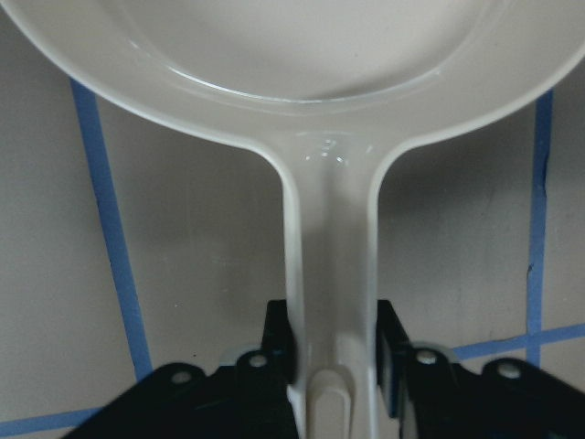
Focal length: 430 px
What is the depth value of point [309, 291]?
I'd estimate 14.9 cm.
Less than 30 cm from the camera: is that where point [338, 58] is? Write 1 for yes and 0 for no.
1
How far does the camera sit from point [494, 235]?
The camera is 25.2 cm from point [494, 235].
